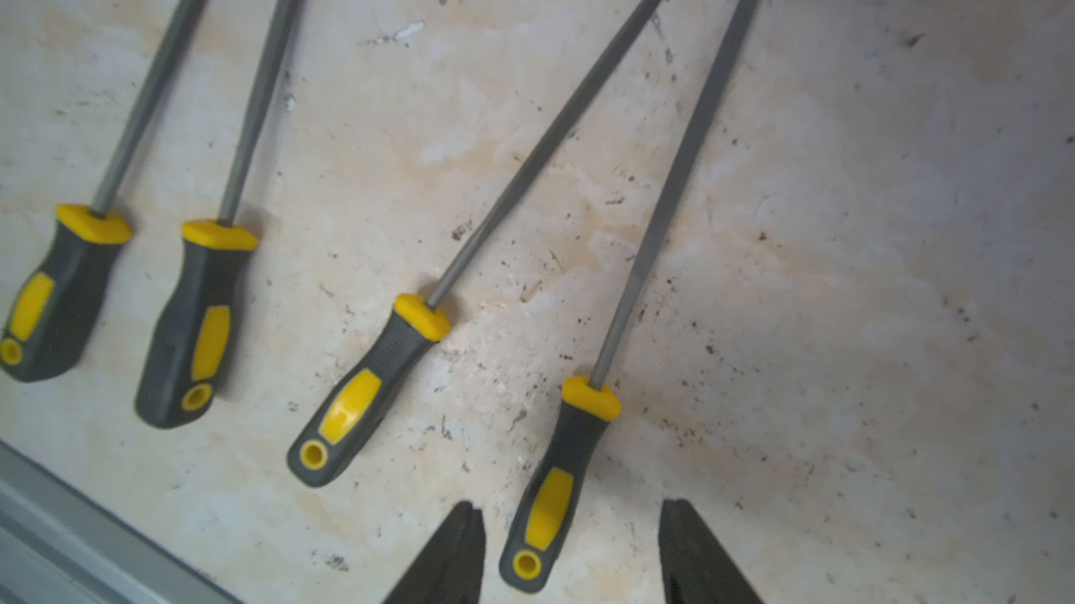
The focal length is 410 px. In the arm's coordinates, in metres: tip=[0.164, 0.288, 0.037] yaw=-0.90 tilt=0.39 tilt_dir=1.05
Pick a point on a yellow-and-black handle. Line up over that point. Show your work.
Yellow-and-black handle: at (337, 431)
Where the gripper would land: (585, 467)
Offset right in the image ~ -0.069 m
Offset up in the image ~ 0.006 m
Image right, in the arm's axes = (cos(yaw), sin(yaw)) = (cos(-0.90), sin(-0.90)) = (0.622, -0.783)
Image up, in the arm's axes = (-sin(yaw), cos(yaw)) = (0.783, 0.622)
Move = offset right * image right + offset up * image up = -0.069 * (0.622, -0.783) + 0.006 * (0.783, 0.622) = (-0.038, 0.058) m
Goal = tip + move = (0.164, 0.288) + (-0.038, 0.058) = (0.126, 0.346) m
Distance to move = sqrt((-0.038)**2 + 0.058**2) = 0.069 m
Already lined up (within 0.02 m)? 0.069 >= 0.02, so no
